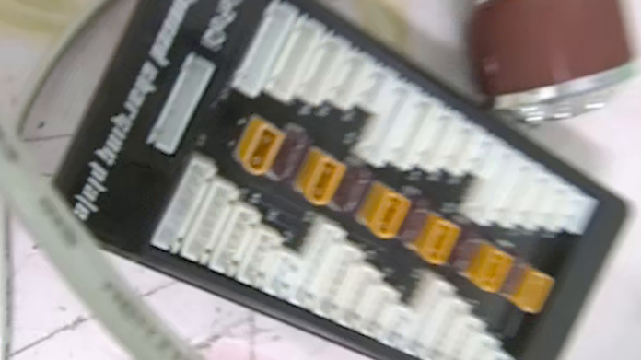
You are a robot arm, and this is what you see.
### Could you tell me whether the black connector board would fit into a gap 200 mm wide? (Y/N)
Y

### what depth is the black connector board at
144 mm

